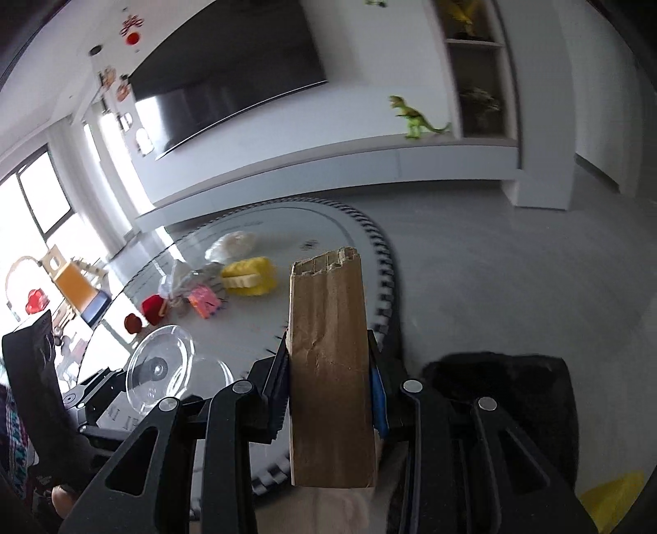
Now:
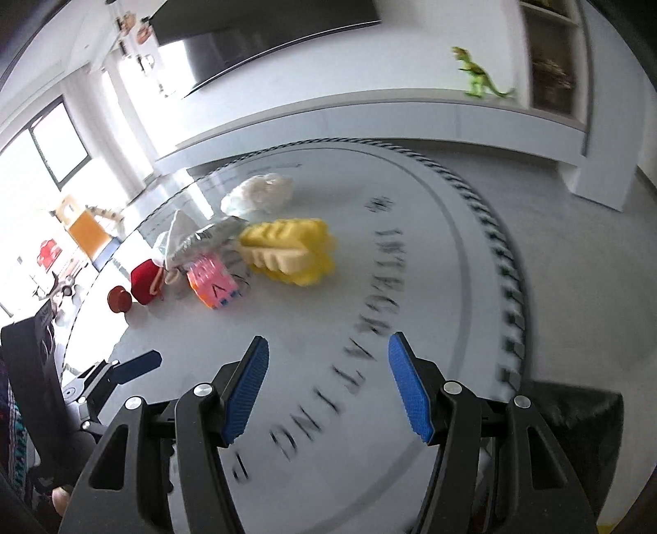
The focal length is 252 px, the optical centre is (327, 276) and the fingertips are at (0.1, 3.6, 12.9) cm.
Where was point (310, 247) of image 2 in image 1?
[260, 271]
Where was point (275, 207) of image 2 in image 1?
[242, 255]
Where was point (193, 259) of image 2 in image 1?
[190, 289]
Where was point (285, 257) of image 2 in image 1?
[247, 278]
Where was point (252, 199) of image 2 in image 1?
[227, 250]
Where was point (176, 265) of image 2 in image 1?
[178, 294]
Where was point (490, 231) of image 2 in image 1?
[381, 259]
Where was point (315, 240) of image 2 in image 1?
[262, 267]
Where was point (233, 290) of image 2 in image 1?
[218, 305]
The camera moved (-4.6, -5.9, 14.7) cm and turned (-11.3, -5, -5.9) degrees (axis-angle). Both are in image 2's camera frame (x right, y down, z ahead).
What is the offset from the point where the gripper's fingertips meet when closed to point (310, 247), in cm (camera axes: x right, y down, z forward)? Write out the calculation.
Match in image 1: (260, 271)
Lens distortion: small
Without the rotation = (260, 271) rotated by (11.3, 5, 5.9) degrees = (285, 215)
Disparity in y = 215 - 247 = -32 px
Pixels from centre = 215 - 276 = -61 px
Depth = (focal length * move down - pixels from centre * move ahead) / disparity = (252 * (-5.9) - (-61) * 14.7) / (-32) = (-1486.8 - (-896.7)) / (-32) = -590.1 / (-32) = 18.4 cm
Right of the camera = (x - centre x) * depth / focal length = (310 - 327) * 18.4 / 252 = -1.2 cm
Down from the camera = (y - centre y) * depth / focal length = (247 - 276) * 18.4 / 252 = -2.1 cm
From the fingertips = (right, down, depth) - fingertips = (-1.2, -2.1, 18.4) - (0.1, 3.6, 12.9) = (-1.3, -5.7, 5.5) cm
Is that point where the fingertips would close? no
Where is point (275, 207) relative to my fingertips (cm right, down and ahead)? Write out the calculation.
Match in image 1: (242, 255)
Lens distortion: too large to triangulate
Depth ≈ 32.3 cm
Right of the camera ≈ -6.9 cm
Down from the camera ≈ -9.2 cm
From the fingertips = (right, down, depth) - fingertips = (-6.9, -9.2, 32.3) - (0.1, 3.6, 12.9) = (-7.0, -12.8, 19.4) cm
Is that point where the fingertips would close? no
